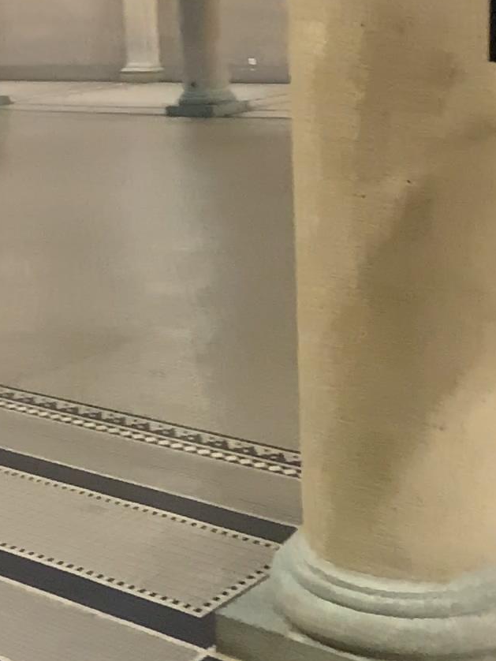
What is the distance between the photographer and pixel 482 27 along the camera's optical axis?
92.0 inches

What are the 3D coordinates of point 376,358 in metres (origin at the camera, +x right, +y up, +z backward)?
(0.27, -0.06, -2.65)

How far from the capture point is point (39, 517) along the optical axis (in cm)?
385

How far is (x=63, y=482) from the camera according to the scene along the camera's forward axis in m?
4.12

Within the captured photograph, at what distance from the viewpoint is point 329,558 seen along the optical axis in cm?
284

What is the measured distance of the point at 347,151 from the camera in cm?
255

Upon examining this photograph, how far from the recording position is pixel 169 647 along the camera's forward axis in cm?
305

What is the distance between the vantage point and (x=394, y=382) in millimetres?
2651

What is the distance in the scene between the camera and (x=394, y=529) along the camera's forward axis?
9.01 feet

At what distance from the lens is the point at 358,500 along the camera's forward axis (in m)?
2.77
